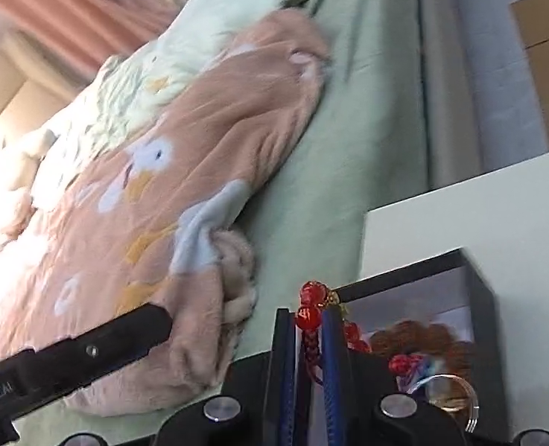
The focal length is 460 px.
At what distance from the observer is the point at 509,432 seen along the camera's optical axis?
0.658 ft

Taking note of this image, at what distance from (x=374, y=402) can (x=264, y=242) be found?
0.38 meters

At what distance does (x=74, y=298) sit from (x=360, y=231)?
1.241ft

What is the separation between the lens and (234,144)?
0.54 meters

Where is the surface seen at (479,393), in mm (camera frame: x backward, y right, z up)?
(-180, 90, -77)

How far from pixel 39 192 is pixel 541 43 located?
153.1cm

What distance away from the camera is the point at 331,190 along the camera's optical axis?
44.1cm

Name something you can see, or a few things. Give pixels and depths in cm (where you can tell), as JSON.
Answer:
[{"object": "box", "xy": [483, 324], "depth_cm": 21.0}, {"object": "red bead bracelet", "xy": [313, 298]}]

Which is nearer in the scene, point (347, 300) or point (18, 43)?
point (347, 300)

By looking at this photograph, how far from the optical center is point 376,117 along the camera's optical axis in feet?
1.60

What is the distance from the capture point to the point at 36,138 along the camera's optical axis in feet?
4.80

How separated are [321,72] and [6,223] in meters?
1.33

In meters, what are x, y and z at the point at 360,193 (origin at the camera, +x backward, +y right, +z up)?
(-0.419, 0.080, 0.027)

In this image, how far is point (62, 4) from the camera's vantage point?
187.3 cm

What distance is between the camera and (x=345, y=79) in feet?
1.81

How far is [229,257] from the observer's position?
0.43 meters

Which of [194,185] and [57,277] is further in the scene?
[57,277]

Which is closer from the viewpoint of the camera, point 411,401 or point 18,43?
point 411,401
